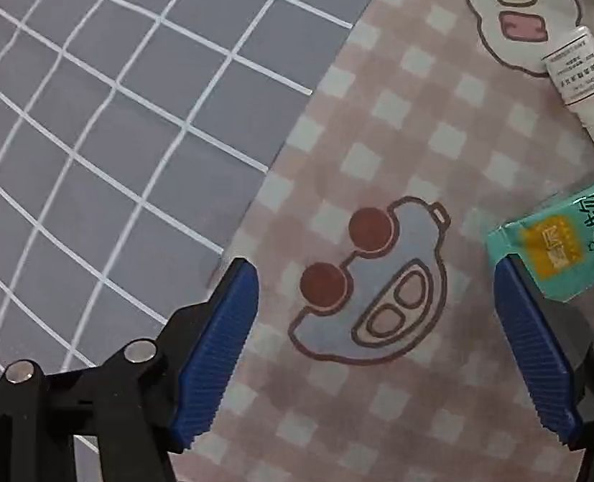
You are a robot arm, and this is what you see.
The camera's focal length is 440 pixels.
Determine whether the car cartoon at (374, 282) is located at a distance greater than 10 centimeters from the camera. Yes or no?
Yes.
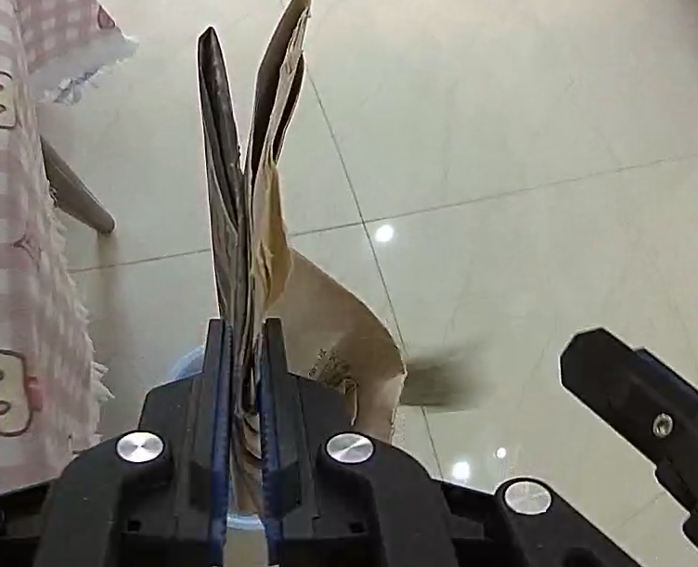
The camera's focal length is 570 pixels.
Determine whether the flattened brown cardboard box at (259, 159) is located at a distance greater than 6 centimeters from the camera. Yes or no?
Yes.
